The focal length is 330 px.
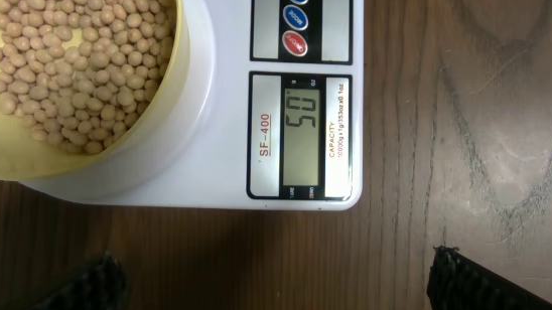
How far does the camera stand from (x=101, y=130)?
14.7 centimetres

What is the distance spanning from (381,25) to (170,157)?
0.143 m

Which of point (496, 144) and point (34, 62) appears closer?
point (34, 62)

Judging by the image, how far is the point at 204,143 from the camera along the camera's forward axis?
0.175 m

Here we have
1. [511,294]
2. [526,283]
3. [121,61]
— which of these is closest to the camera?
[511,294]

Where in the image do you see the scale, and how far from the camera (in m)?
(226, 95), 0.176 m

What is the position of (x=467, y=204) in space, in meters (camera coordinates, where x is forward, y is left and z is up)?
(0.183, -0.109, -0.028)

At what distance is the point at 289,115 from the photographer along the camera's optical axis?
17.6 cm

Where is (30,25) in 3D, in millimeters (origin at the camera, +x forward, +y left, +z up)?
(158, 119, 63)

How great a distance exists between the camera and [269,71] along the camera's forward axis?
177 millimetres

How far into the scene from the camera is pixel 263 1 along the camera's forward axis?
0.591ft

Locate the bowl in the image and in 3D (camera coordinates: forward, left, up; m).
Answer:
(85, 75), at (0.150, 0.088, 0.036)

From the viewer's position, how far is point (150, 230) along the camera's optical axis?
0.197m

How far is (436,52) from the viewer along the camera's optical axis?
19.1 centimetres

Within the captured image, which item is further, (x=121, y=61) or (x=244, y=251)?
(x=244, y=251)

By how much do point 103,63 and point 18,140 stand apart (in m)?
0.049

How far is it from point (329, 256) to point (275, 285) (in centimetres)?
3.6

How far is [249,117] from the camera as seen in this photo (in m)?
0.175

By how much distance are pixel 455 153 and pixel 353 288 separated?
0.097 meters
